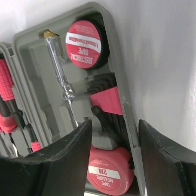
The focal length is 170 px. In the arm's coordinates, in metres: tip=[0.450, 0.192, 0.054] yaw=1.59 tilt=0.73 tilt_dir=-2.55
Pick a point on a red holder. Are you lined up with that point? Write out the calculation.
Red holder: pixel (105, 101)
Spot straight below the gripper: (121, 117)
Offset right in the image ≈ -0.016 m
Offset up in the image ≈ 0.015 m
Image right, in the arm's axes = (cos(yaw), sin(yaw)) = (cos(1.59), sin(1.59)) = (-0.019, 1.000)
Image up, in the arm's axes = (-sin(yaw), cos(yaw)) = (-1.000, -0.019)
Move = offset right * image right + offset up * image up = -0.016 * (-0.019, 1.000) + 0.015 * (-1.000, -0.019) = (-0.015, -0.016) m
Target = tip + move = (0.450, 0.192) + (-0.015, -0.016) = (0.435, 0.176) m
Distance to move = sqrt((-0.015)^2 + (-0.016)^2) = 0.022 m
Lined up (within 0.02 m)? 0.022 >= 0.02, so no
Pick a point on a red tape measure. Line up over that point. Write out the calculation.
Red tape measure: pixel (108, 170)
Spot straight below the gripper: (121, 117)
Offset right in the image ≈ -0.011 m
Offset up in the image ≈ -0.060 m
Image right, in the arm's axes = (cos(yaw), sin(yaw)) = (cos(1.59), sin(1.59)) = (-0.019, 1.000)
Image up, in the arm's axes = (-sin(yaw), cos(yaw)) = (-1.000, -0.019)
Move = offset right * image right + offset up * image up = -0.011 * (-0.019, 1.000) + (-0.060) * (-1.000, -0.019) = (0.060, -0.010) m
Target = tip + move = (0.450, 0.192) + (0.060, -0.010) = (0.510, 0.182) m
Distance to move = sqrt(0.060^2 + (-0.010)^2) = 0.061 m
Lined up before moving (within 0.02 m)? 0.061 >= 0.02, so no
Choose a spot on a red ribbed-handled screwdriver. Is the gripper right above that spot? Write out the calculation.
Red ribbed-handled screwdriver: pixel (1, 71)
Spot straight below the gripper: (121, 117)
Offset right in the image ≈ -0.155 m
Offset up in the image ≈ 0.041 m
Image right, in the arm's axes = (cos(yaw), sin(yaw)) = (cos(1.59), sin(1.59)) = (-0.019, 1.000)
Image up, in the arm's axes = (-sin(yaw), cos(yaw)) = (-1.000, -0.019)
Move = offset right * image right + offset up * image up = -0.155 * (-0.019, 1.000) + 0.041 * (-1.000, -0.019) = (-0.038, -0.156) m
Target = tip + move = (0.450, 0.192) + (-0.038, -0.156) = (0.412, 0.036) m
Distance to move = sqrt((-0.038)^2 + (-0.156)^2) = 0.161 m
Lined up (within 0.02 m)? 0.161 >= 0.02, so no
